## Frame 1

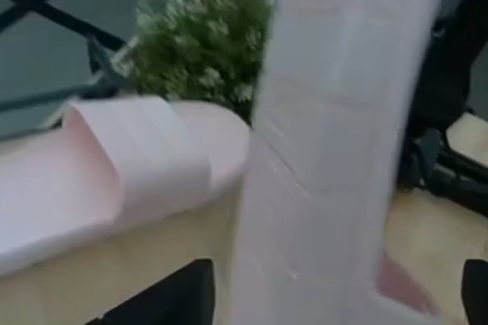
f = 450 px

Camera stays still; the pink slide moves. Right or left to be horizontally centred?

Right.

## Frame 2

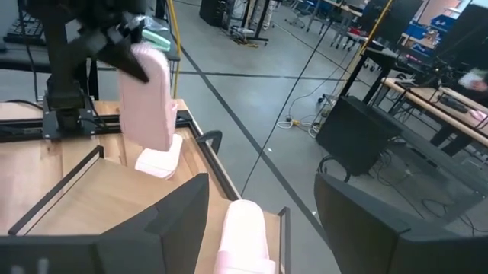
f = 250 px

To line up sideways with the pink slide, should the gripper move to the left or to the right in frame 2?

Left.

